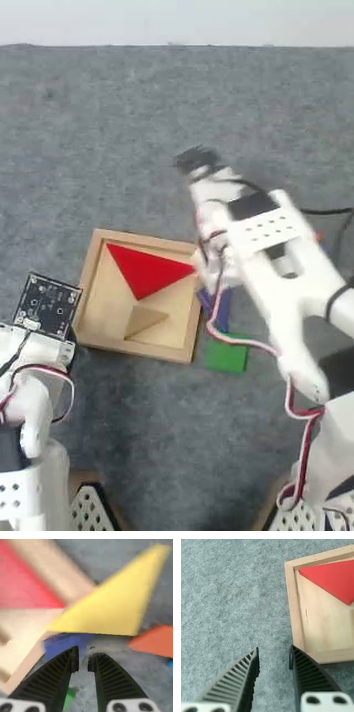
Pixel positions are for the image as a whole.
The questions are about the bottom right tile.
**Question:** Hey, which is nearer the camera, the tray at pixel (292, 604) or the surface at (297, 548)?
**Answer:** tray at pixel (292, 604)

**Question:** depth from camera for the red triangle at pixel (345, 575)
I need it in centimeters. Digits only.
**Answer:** 15.6

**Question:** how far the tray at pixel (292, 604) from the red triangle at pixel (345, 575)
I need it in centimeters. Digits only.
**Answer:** 5.8

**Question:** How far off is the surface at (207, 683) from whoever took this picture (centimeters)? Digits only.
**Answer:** 17.9

